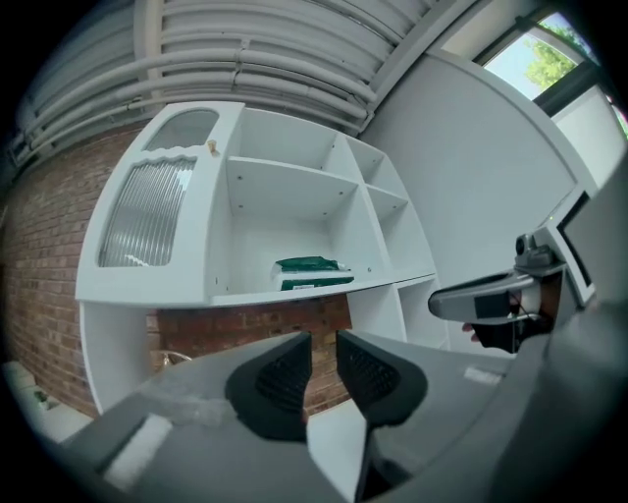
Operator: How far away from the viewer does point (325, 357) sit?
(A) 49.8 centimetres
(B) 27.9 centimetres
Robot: A
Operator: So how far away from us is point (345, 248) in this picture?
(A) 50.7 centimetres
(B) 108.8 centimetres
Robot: A
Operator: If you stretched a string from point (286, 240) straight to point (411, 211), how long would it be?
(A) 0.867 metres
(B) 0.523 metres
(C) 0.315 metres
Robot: B
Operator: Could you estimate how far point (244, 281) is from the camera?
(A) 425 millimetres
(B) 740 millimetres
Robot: A
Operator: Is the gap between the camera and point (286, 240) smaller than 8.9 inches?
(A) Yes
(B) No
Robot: B
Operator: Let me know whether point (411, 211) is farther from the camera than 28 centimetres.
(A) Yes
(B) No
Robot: A
